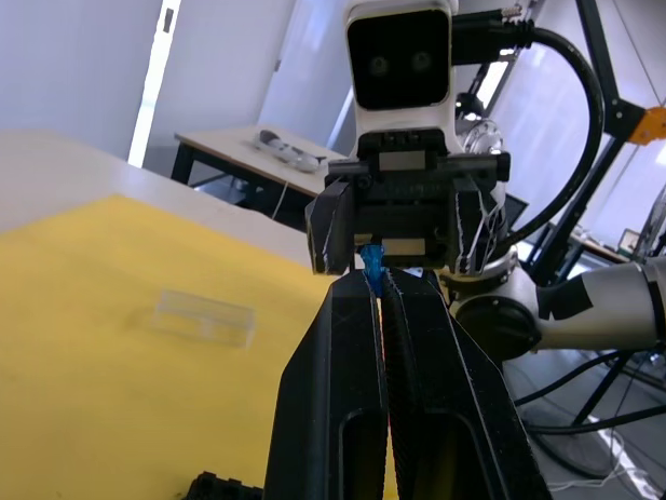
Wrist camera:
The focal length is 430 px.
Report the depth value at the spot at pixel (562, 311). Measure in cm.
Around 36.8 cm.
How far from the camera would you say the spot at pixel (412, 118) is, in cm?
Around 18.7 cm.
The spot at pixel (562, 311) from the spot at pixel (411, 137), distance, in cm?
Around 26.8 cm.
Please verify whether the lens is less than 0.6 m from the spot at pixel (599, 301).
Yes.
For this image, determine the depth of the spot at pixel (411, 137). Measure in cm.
Around 18.4 cm.
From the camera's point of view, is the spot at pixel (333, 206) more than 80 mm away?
Yes.
